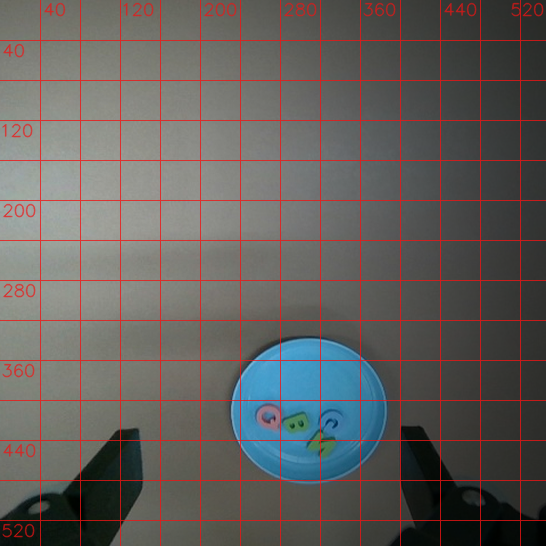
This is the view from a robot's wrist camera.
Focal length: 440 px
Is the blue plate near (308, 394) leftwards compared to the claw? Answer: No.
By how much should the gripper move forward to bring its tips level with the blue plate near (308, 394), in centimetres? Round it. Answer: Measured along the approach axis, the fingertips are short of the blue plate near (308, 394) by 40cm.
